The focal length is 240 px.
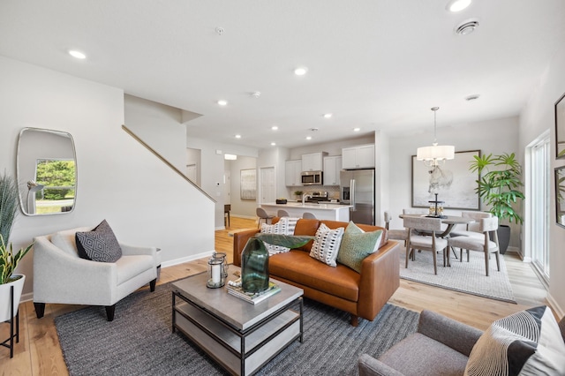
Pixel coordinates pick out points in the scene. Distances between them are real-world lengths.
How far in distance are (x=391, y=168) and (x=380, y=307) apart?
478cm

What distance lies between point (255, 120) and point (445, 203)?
4.57 meters

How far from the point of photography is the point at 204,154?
689cm

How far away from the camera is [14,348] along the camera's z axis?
6.12 ft

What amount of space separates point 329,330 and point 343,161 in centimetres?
517

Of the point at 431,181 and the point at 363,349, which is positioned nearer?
the point at 363,349

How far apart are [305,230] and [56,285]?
8.43ft

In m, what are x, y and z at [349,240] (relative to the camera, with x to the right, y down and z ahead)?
(0.69, 0.54, 2.49)

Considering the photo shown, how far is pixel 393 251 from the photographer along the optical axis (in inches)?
97.3

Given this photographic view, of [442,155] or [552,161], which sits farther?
[442,155]

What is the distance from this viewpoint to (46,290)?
2.23 metres

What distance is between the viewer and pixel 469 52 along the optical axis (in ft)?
7.94

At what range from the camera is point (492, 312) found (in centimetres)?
239

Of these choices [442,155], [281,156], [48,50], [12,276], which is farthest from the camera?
[281,156]

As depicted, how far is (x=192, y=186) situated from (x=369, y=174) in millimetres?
4114

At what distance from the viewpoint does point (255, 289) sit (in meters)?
1.82

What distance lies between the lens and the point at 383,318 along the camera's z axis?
2297 millimetres

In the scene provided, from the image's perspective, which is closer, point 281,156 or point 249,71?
point 249,71

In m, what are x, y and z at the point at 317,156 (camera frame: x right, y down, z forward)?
(1.07, -0.96, 7.41)

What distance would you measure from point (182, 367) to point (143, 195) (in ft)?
8.29

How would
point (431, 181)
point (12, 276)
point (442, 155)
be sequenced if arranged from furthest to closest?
1. point (431, 181)
2. point (442, 155)
3. point (12, 276)

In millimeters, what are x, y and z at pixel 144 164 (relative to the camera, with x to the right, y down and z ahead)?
(-2004, -339, 3510)

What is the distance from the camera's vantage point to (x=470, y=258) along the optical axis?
4.19 m
